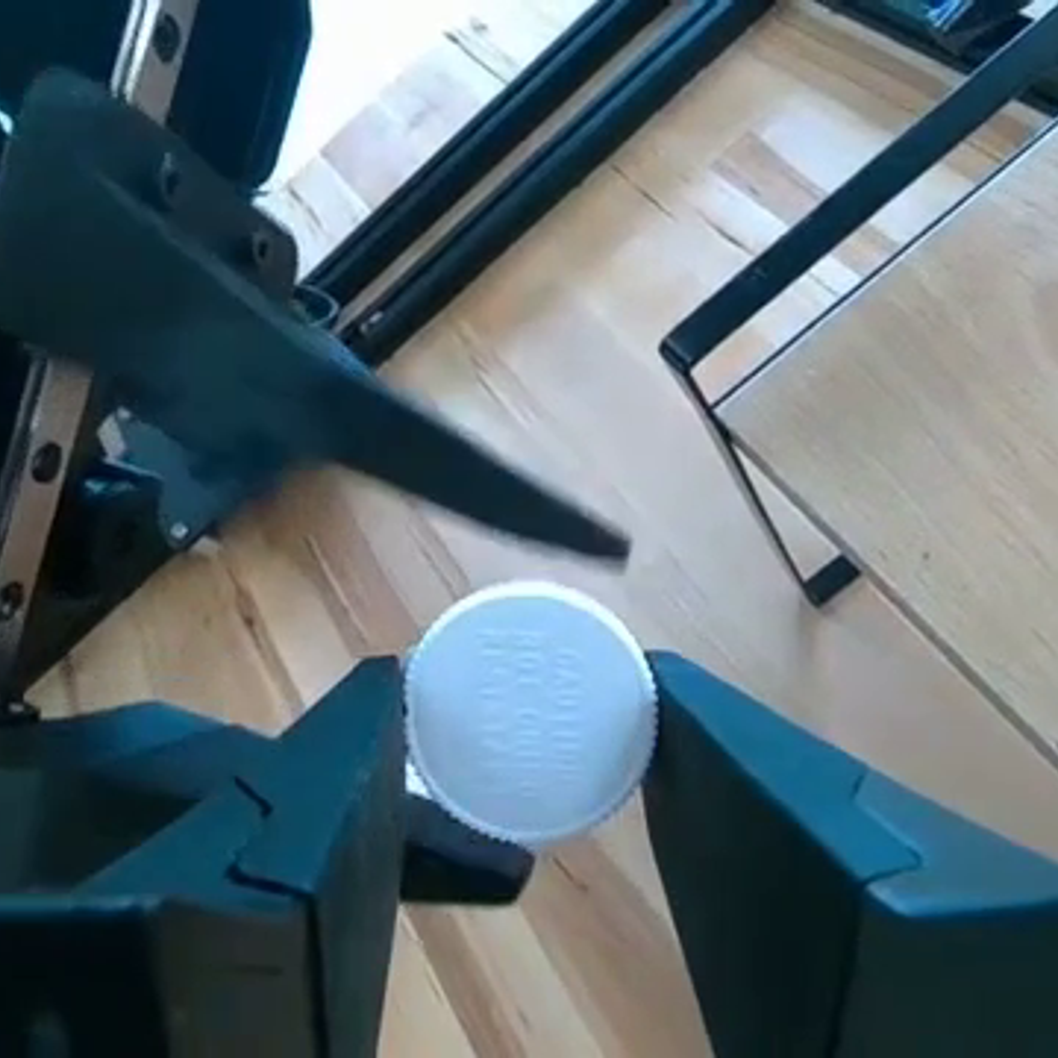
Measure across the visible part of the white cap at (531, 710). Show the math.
Actual size ≈ 2.7 cm
Opposite edges: (531, 583), (531, 844)
Size in the image = 844 − 583 = 261 px
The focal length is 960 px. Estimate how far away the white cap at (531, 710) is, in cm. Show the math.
Depth = focal length × actual size / size in the image = 960 × 2.7 / 261 = 9.9 cm
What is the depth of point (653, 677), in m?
0.099
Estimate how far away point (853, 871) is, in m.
0.061
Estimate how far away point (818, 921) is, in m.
0.065
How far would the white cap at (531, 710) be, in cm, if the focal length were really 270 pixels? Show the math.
Depth = focal length × actual size / size in the image = 270 × 2.7 / 261 = 2.8 cm
